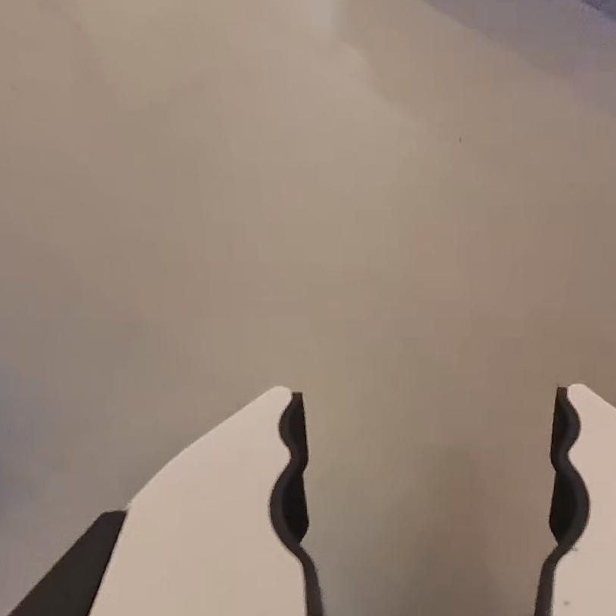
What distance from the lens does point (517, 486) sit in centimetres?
19.0

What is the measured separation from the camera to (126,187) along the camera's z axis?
28.2cm

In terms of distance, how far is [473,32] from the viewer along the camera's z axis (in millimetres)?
370

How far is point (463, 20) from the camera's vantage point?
378mm

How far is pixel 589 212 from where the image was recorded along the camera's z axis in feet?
0.916

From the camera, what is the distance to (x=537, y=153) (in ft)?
0.999

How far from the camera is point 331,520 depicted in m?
0.186

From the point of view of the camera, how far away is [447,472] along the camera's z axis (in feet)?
0.639
